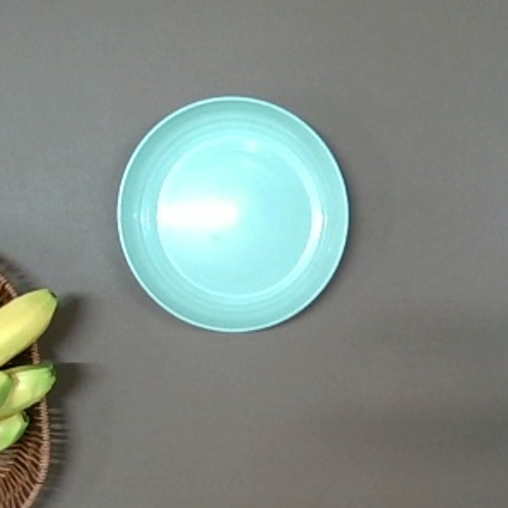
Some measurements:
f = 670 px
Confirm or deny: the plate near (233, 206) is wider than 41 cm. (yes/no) no
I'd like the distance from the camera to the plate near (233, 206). Depth: 58.5 cm.
